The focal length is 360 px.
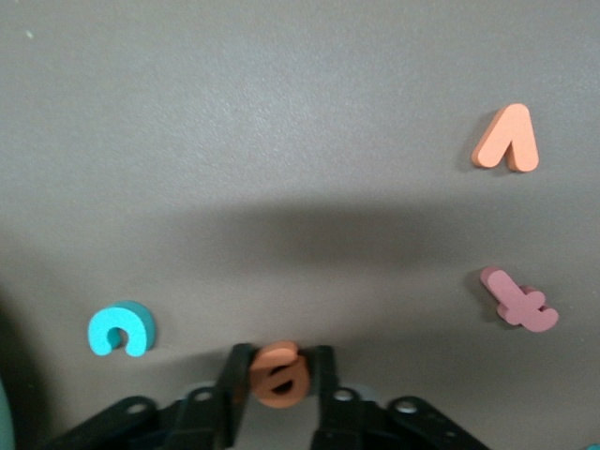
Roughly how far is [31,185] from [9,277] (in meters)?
0.041

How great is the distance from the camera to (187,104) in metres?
0.142

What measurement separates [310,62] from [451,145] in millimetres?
63

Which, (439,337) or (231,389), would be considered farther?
(439,337)

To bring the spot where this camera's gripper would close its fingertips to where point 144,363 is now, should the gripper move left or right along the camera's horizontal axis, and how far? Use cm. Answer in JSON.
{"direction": "left", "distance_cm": 5.8}

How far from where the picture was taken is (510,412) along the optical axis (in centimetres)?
15.6

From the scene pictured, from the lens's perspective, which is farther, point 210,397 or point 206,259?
point 206,259

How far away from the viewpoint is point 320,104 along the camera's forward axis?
14.0 cm

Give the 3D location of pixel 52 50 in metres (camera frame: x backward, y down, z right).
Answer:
(-0.140, -0.069, -0.097)

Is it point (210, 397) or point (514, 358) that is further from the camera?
point (514, 358)

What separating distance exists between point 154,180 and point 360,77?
0.091 meters

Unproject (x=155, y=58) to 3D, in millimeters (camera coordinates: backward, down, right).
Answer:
(-139, -66, -57)

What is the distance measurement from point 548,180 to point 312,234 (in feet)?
0.315

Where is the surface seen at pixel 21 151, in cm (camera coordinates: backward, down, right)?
(-14.5, -3.1, -11.4)

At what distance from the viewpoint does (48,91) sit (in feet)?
0.466

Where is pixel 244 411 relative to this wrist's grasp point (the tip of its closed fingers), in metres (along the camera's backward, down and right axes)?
(0.013, 0.014, -0.014)

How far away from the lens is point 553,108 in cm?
13.9

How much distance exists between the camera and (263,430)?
16.0cm

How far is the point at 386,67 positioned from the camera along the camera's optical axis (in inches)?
5.43

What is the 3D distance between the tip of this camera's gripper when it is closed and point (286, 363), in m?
0.017

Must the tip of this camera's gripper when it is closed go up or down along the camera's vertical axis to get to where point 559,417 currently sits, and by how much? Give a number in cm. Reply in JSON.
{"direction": "down", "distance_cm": 2.0}

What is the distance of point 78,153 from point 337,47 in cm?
11.1

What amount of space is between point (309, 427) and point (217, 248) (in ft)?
0.291

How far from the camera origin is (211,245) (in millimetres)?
149

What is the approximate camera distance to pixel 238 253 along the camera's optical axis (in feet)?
0.490
